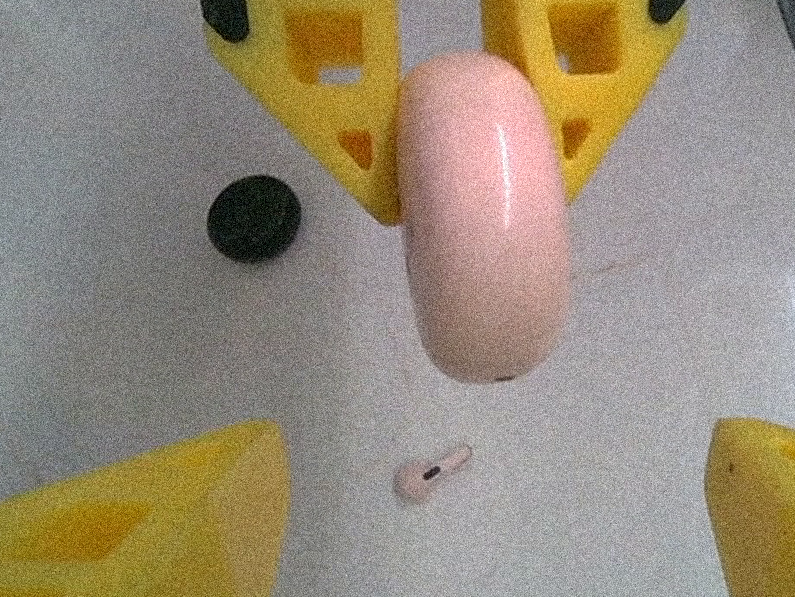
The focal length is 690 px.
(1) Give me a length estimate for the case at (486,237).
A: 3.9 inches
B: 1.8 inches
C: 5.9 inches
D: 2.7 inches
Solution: B
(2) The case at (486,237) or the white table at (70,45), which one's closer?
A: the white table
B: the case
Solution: B
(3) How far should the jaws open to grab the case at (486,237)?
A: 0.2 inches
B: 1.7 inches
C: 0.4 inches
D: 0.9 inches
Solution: D
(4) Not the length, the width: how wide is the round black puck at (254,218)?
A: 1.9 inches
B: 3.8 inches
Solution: A
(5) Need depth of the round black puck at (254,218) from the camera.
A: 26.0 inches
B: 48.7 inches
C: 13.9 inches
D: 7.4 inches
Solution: C
